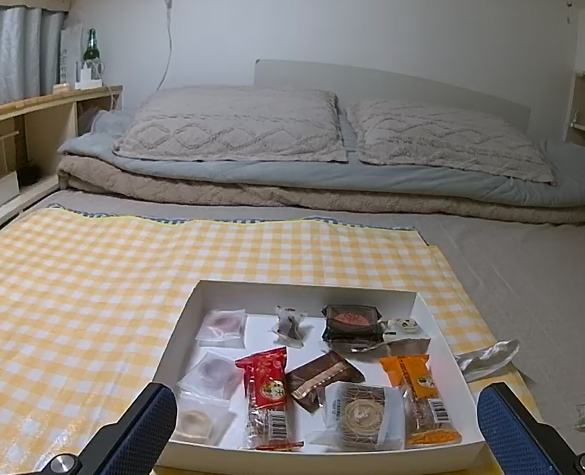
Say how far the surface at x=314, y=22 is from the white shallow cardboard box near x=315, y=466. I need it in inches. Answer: It's about 54.8 in.
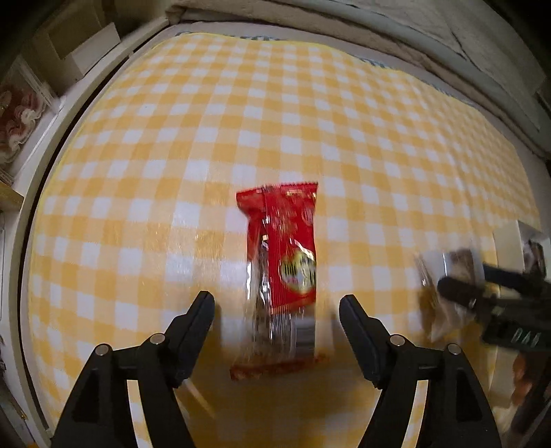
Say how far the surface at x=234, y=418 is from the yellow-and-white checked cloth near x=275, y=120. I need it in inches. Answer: It's about 9.7 in.
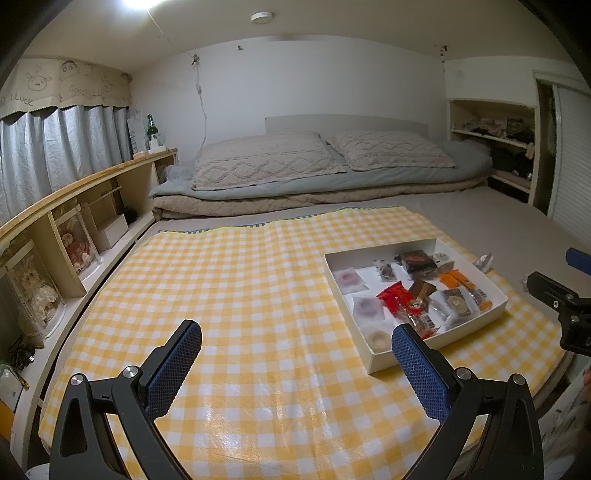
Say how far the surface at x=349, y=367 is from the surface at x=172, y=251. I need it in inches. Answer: It's about 22.2 in.
